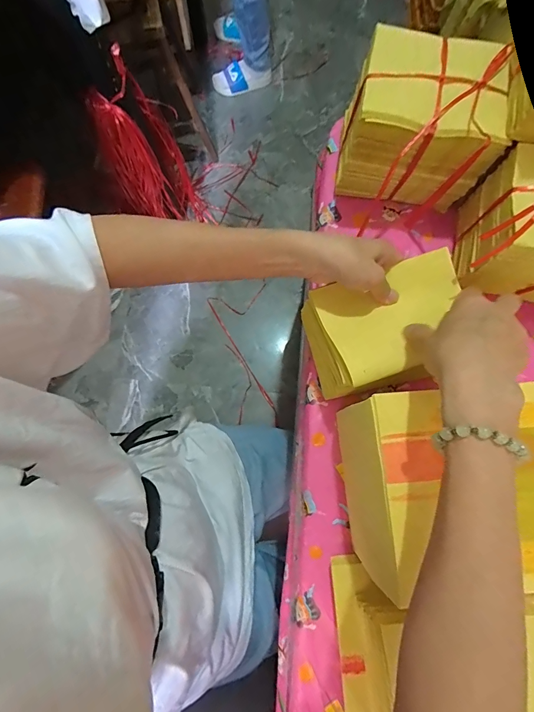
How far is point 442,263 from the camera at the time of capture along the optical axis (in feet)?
1.247

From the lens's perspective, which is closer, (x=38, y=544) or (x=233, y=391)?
(x=38, y=544)

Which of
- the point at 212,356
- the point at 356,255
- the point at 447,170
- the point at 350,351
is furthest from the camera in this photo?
the point at 212,356

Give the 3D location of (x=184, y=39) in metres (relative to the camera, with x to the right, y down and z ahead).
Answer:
(-0.237, -0.915, 0.992)

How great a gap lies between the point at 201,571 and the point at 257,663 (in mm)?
221

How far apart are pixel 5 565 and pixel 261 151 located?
4.754ft

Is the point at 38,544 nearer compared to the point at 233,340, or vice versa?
the point at 38,544

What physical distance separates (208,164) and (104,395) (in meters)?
0.940

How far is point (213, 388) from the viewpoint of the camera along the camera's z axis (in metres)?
1.193

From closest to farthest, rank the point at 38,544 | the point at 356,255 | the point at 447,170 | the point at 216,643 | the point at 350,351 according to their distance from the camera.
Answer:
the point at 38,544 < the point at 356,255 < the point at 350,351 < the point at 447,170 < the point at 216,643

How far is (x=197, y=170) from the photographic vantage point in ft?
4.289

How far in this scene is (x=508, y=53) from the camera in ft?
1.200

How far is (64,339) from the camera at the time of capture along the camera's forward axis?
31.5cm

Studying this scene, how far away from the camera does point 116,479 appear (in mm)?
357

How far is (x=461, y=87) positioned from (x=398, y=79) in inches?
2.59

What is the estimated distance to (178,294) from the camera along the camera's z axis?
1.229 metres

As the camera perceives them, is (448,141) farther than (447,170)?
No

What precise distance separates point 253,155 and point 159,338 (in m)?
0.777

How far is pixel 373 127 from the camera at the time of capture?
14.57 inches

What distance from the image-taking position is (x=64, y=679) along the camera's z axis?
0.545 ft

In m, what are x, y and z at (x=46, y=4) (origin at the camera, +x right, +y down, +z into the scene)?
(-0.419, -0.668, 0.653)

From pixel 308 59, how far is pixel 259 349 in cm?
120.1

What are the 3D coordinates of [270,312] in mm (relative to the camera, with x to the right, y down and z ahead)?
(12, -159, 1242)
